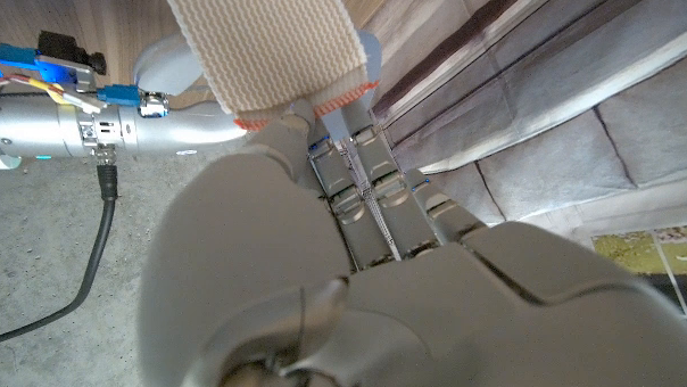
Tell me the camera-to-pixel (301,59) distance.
About 124mm.
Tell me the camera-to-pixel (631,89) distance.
About 381mm.
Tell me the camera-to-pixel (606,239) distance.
About 457mm.
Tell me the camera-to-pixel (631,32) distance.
About 355mm.
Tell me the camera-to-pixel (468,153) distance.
About 558mm.
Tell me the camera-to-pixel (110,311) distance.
About 554mm.
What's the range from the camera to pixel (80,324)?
519mm, roughly.
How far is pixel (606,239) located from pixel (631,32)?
I'd say 301mm.
